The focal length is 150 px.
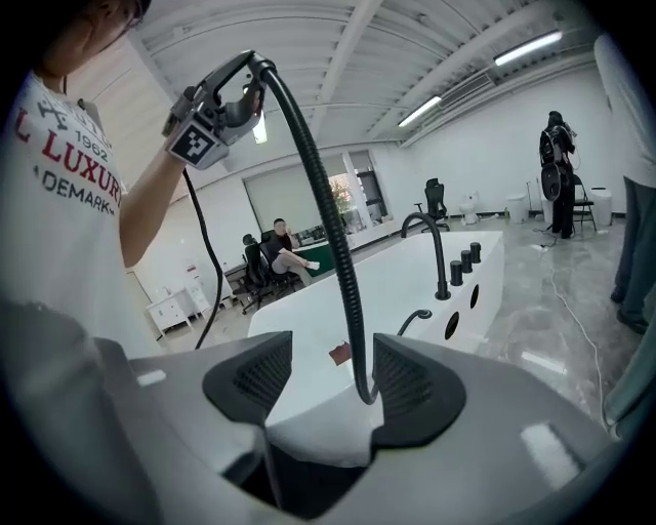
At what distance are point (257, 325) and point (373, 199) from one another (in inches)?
168.78

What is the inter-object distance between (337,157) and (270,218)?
2.377m

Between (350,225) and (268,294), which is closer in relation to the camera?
(268,294)

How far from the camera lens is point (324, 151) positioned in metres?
3.434

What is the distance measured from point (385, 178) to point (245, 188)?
3671 mm

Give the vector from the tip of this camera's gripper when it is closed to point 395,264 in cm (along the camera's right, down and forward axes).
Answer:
(47.8, -2.1, 100.6)

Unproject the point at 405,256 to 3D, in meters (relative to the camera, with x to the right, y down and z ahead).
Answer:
(0.585, -0.024, 1.170)

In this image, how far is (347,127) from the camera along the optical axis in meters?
2.913

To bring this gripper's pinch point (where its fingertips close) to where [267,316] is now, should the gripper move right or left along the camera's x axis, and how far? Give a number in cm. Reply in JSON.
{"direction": "left", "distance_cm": 37.8}

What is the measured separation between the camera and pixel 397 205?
4135mm

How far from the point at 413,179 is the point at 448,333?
5.097m

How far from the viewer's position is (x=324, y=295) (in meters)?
0.945

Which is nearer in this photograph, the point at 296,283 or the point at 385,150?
the point at 296,283

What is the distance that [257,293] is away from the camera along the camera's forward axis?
8.076 ft

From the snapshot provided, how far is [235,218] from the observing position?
305.0 cm

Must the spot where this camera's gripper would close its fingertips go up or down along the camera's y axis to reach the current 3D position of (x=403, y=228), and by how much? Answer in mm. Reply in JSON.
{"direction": "up", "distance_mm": 183}

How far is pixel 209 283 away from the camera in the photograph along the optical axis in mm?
2974

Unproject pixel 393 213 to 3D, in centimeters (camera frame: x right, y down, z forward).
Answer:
(172.5, -131.6, 413.6)

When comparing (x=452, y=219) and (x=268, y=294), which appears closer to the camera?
(x=268, y=294)

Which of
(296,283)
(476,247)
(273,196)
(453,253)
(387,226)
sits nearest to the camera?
(476,247)

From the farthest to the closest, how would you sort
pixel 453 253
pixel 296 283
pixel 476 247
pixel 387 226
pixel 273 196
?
1. pixel 387 226
2. pixel 273 196
3. pixel 296 283
4. pixel 453 253
5. pixel 476 247

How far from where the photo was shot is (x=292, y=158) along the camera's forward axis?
10.596ft

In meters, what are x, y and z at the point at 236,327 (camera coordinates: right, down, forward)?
(-1.533, 1.079, 2.096)

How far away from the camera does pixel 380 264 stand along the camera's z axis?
1.122 metres

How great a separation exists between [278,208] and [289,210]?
275mm

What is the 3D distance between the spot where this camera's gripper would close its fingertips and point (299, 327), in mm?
774

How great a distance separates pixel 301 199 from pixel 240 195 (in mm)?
1442
